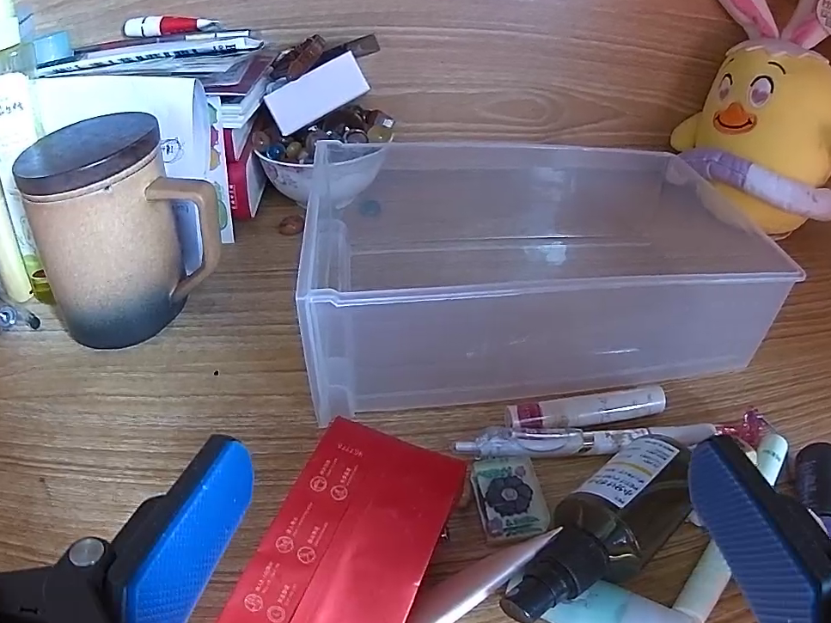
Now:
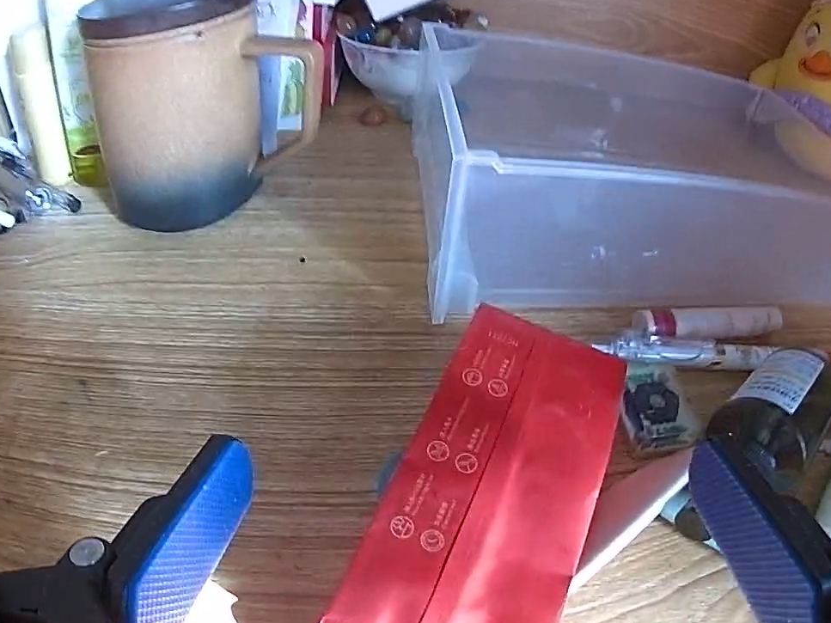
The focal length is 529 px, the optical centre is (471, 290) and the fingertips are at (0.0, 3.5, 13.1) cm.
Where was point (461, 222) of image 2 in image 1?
[324, 346]
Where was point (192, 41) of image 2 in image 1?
[103, 195]
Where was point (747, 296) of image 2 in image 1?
[640, 375]
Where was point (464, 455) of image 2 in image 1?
[305, 548]
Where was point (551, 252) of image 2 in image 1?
[423, 359]
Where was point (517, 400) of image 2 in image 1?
[355, 503]
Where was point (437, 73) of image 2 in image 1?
[311, 204]
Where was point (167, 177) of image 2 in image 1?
[100, 306]
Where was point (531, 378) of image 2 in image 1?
[370, 484]
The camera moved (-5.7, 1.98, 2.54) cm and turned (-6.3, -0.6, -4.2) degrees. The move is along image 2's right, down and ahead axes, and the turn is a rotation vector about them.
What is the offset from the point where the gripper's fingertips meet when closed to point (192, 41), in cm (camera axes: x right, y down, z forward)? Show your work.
In image 1: (103, 195)
Lens distortion: too large to triangulate
Estimated depth ≈ 17.5 cm
Right of the camera ≈ -11.3 cm
Down from the camera ≈ -10.1 cm
Offset = (right, down, depth) - fingertips = (-11.3, -10.1, 17.5) - (0.0, 3.5, 13.1) = (-11.3, -13.6, 4.4) cm
Between the fingers? no
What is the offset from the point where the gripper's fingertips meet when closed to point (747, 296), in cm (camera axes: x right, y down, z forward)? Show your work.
In image 1: (640, 375)
Lens distortion: too large to triangulate
Estimated depth ≈ 24.9 cm
Right of the camera ≈ 14.3 cm
Down from the camera ≈ 0.3 cm
Offset = (right, down, depth) - fingertips = (14.3, 0.3, 24.9) - (0.0, 3.5, 13.1) = (14.3, -3.2, 11.8) cm
Between the fingers? no
